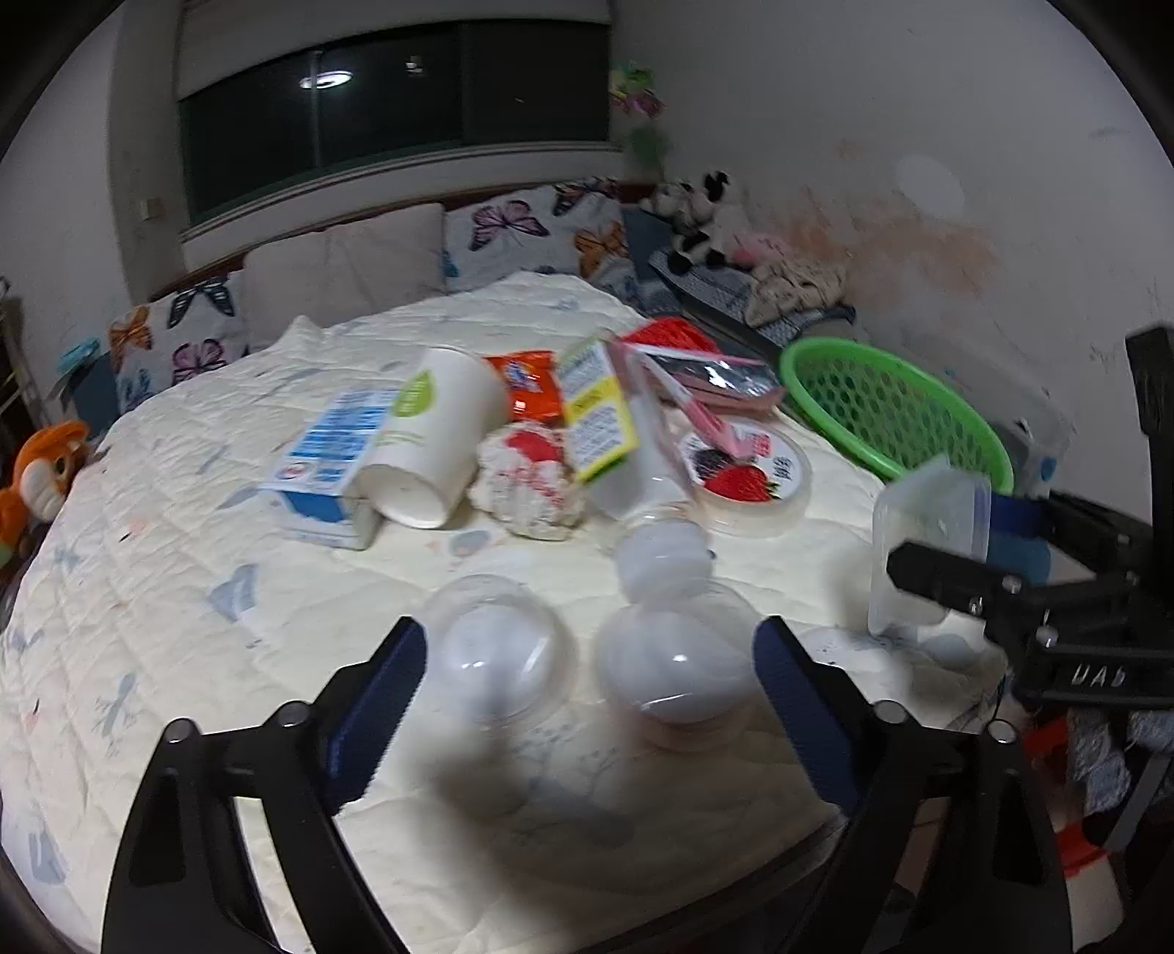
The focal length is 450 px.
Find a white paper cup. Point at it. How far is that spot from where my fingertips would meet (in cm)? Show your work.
Where the fingertips would meet: pixel (584, 617), depth ~ 13.1 cm
White paper cup: pixel (422, 465), depth ~ 20.3 cm
Forward = object depth - fingertip depth = 20.3 - 13.1 = 7.2 cm
Right of the fingertips ~ -7.6 cm
Down from the fingertips ~ -5.1 cm
Distance = sqrt(forward**2 + right**2 + down**2) = sqrt(7.2**2 + (-7.6)**2 + (-5.1)**2) = 11.6 cm
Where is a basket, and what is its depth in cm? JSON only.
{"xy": [890, 415], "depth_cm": 45.6}
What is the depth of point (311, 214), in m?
1.341
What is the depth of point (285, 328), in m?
0.927
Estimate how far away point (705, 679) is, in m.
0.140
